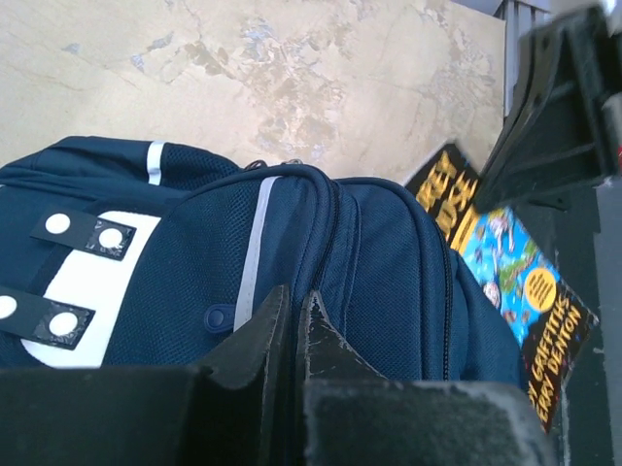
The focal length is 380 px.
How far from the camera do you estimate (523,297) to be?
0.902 feet

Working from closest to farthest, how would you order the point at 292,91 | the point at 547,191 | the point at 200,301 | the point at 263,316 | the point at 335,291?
the point at 263,316
the point at 335,291
the point at 200,301
the point at 547,191
the point at 292,91

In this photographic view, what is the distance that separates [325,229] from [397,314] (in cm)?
4.6

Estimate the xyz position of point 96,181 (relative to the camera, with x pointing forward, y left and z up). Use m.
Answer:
(0.260, 0.153, 0.038)

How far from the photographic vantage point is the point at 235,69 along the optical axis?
450 mm

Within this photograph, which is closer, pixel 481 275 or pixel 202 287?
pixel 202 287

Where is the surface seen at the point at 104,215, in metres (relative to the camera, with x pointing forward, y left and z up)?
(0.243, 0.137, 0.014)

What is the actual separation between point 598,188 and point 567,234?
0.10 metres

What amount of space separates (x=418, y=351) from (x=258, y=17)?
0.49 metres

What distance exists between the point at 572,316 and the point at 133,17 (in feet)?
1.82

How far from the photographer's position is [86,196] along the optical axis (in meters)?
0.25

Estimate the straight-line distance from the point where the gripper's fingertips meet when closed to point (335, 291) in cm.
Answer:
1.7

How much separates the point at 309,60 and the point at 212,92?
0.14 m

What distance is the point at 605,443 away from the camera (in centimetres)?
34.4

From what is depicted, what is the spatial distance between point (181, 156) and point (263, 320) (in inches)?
8.88

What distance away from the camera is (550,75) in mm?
218

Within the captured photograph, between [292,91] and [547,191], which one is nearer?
[547,191]

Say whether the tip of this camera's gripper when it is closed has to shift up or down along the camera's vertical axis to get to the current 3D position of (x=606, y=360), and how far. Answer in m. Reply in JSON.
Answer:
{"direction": "down", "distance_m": 0.101}

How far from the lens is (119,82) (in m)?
0.41

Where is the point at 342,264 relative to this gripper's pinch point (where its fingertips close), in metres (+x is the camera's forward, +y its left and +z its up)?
(0.013, -0.019, 0.012)

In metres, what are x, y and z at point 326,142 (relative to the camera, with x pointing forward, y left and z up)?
(0.432, -0.010, 0.107)

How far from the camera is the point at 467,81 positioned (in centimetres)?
52.4

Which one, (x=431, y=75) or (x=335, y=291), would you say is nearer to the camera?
(x=335, y=291)

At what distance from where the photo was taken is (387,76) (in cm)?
49.6

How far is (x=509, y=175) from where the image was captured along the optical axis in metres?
0.25

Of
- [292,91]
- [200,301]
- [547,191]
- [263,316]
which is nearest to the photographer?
[263,316]

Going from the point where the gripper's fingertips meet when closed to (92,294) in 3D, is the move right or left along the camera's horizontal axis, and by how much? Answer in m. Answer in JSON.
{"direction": "left", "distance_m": 0.120}
